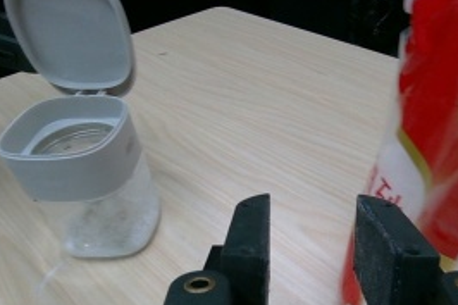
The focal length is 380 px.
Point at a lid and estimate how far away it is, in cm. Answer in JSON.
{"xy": [71, 28], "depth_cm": 25.8}
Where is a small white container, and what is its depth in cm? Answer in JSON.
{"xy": [88, 164], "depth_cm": 22.7}
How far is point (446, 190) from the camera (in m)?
0.139
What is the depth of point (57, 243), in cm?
30.6
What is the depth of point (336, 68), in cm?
53.1
